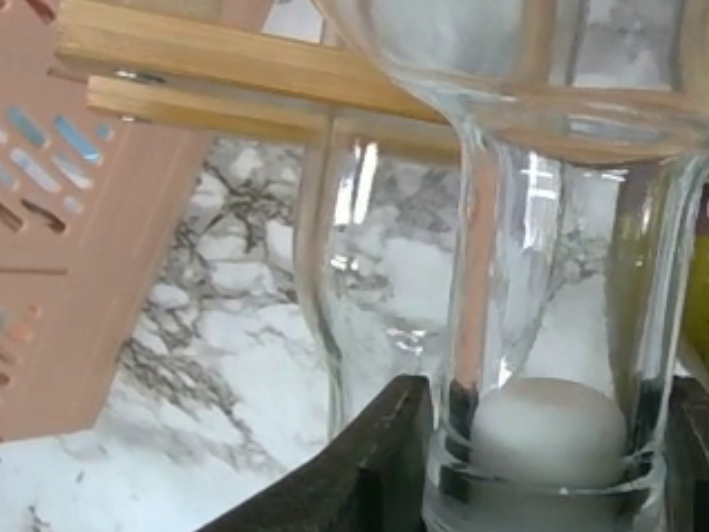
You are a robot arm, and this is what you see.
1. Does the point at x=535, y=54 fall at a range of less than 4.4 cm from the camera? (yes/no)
No
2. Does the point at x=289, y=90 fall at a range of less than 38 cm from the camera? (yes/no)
Yes
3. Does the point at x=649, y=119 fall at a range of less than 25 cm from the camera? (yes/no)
Yes
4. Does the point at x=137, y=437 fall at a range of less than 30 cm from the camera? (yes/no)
No
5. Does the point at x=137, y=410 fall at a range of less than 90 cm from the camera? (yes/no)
Yes
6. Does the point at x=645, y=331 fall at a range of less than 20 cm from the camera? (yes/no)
Yes
